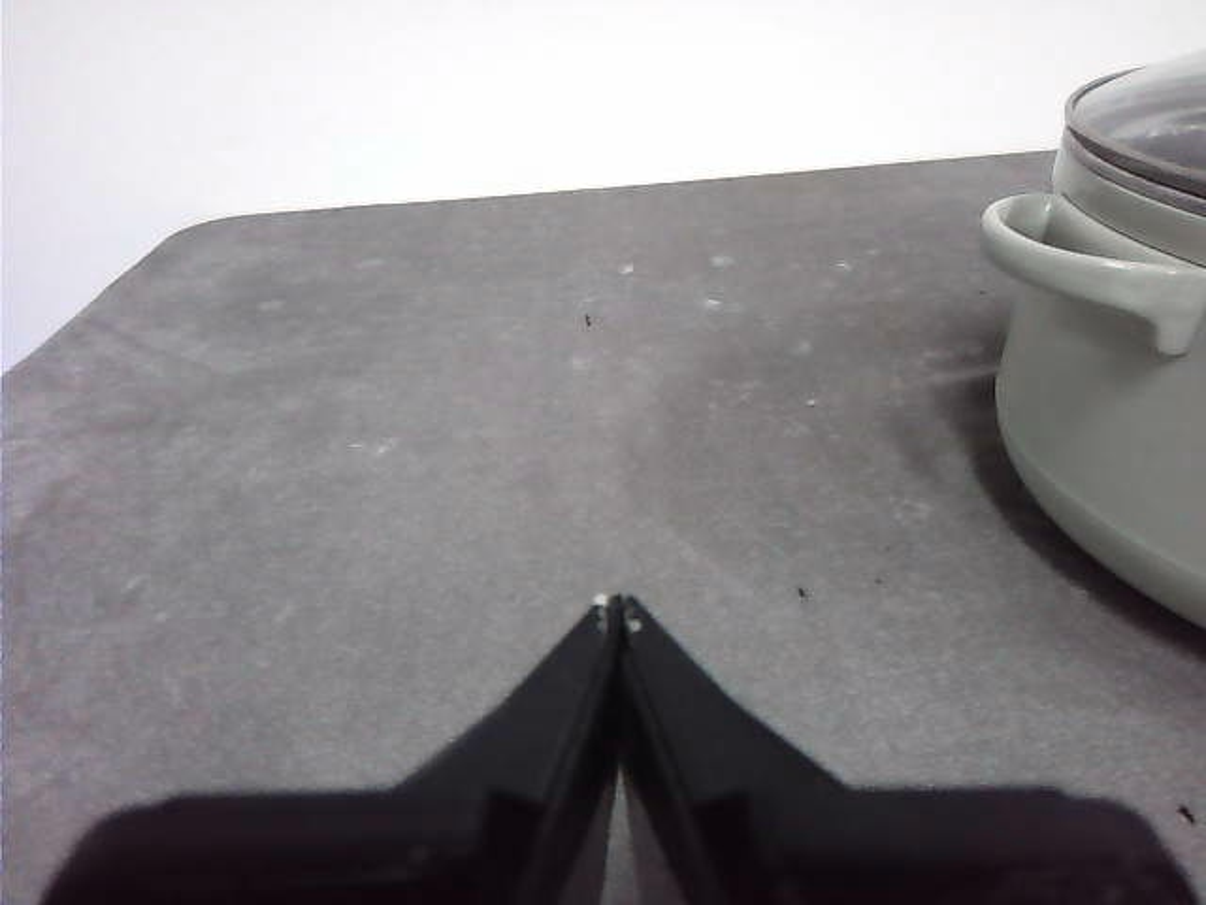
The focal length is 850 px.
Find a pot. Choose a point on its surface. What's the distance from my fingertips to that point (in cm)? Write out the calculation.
Where the fingertips would meet: at (616, 626), depth ≈ 13.3 cm
Pot: at (1103, 362), depth ≈ 25.7 cm
Forward = object depth - fingertip depth = 25.7 - 13.3 = 12.4 cm
Right of the fingertips ≈ 14.5 cm
Down from the fingertips ≈ -5.4 cm
Distance = √(forward² + right² + down²) = √(12.4² + 14.5² + (-5.4)²) = 19.8 cm
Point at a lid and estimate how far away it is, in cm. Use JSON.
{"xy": [1140, 121], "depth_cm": 29.5}
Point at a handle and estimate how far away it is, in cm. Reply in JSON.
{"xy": [1157, 287], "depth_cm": 22.3}
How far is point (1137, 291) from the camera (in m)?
0.224
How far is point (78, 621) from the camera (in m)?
0.318
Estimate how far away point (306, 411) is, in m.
0.439
